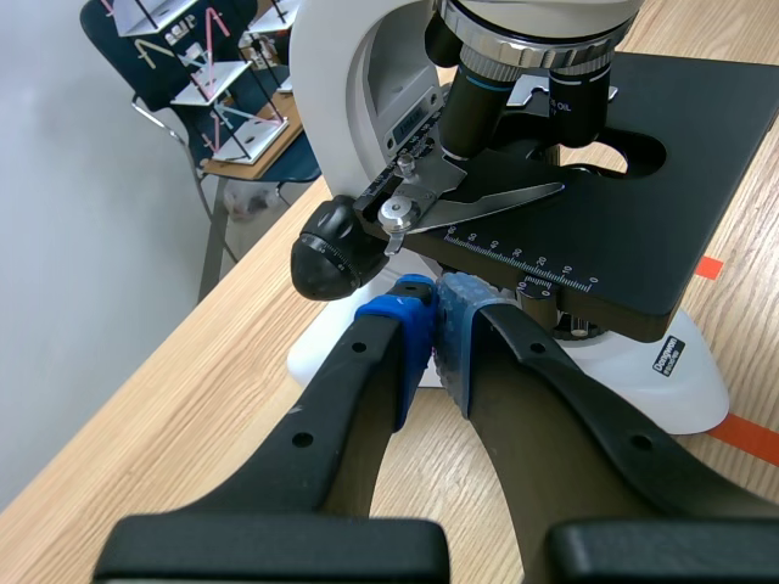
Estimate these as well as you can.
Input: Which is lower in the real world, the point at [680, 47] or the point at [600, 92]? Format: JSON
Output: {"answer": "point at [680, 47]"}
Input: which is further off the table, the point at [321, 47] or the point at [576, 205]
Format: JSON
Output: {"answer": "point at [321, 47]"}
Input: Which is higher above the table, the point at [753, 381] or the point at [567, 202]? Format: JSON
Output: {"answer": "point at [567, 202]"}
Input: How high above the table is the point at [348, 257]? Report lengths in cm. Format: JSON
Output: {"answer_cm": 13.4}
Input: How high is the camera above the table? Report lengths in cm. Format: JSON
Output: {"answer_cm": 32.5}
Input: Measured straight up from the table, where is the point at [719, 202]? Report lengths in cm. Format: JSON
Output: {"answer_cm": 18.3}
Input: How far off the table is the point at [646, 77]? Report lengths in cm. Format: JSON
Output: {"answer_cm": 18.5}
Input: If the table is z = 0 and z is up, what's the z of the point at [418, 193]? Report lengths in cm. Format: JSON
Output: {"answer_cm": 18.7}
